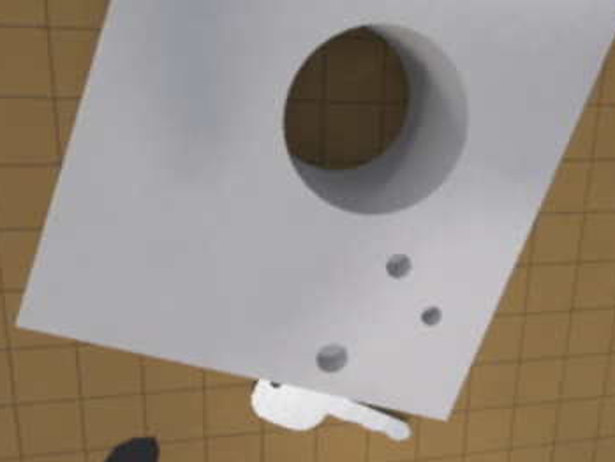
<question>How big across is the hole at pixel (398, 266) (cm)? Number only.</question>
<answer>0.6</answer>
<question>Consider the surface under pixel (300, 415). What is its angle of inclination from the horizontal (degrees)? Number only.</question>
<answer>0</answer>
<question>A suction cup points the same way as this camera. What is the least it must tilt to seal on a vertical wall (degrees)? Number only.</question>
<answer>70</answer>
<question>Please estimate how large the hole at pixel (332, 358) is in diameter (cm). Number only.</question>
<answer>0.7</answer>
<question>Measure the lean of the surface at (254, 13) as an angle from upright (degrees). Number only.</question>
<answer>90</answer>
